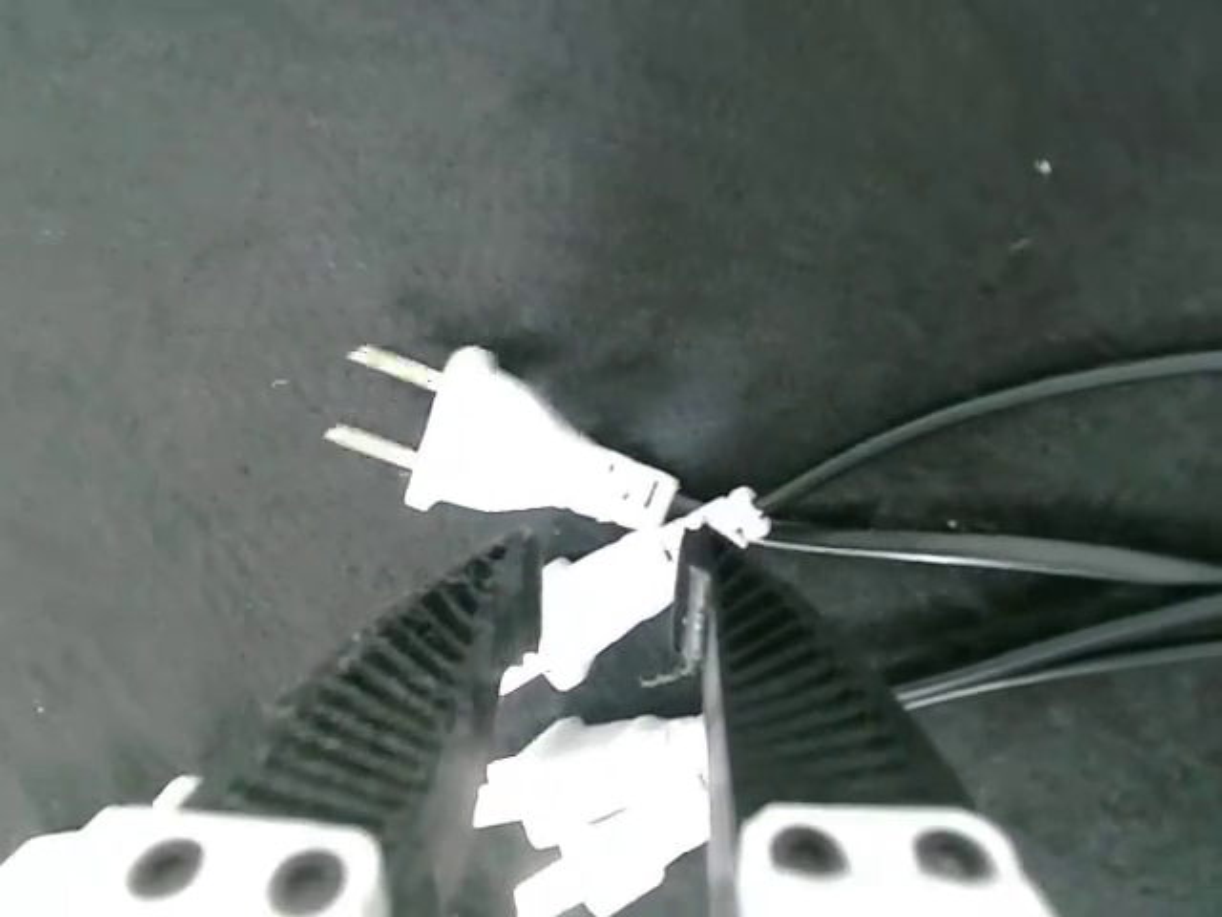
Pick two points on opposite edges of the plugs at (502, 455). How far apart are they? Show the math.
True size ≈ 2.3 cm
Edges: (498, 511), (509, 372)
Size in the image = √((509 − 498)² + (511 − 372)²) = 139 px
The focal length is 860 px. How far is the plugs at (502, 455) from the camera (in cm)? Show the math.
Depth = focal length × true size / size in the image = 860 × 2.3 / 139 = 14.2 cm
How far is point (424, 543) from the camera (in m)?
0.156
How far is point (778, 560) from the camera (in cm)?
13.6
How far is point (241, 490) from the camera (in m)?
0.166
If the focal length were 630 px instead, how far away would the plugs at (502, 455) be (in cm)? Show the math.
Depth = focal length × true size / size in the image = 630 × 2.3 / 139 = 10.4 cm
